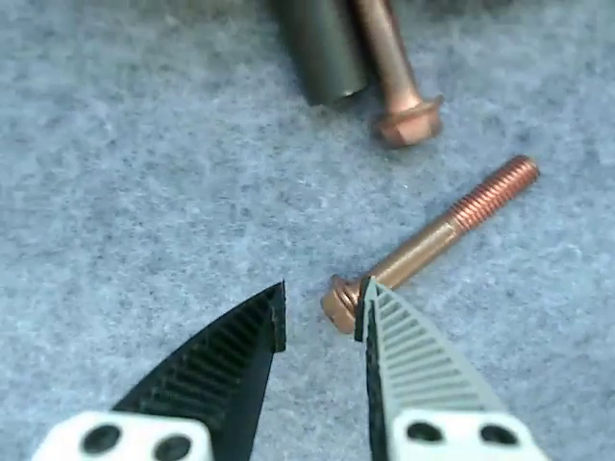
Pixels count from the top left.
viewer distance to the spot at (47, 324) (meters) ... 0.143
viewer distance to the spot at (233, 347) (meters) ... 0.100
viewer distance to the spot at (487, 195) (meters) ... 0.126
viewer distance to the spot at (55, 24) (meters) ... 0.116
viewer distance to the spot at (225, 66) (meters) ... 0.120
viewer distance to the spot at (523, 151) (meters) ... 0.127
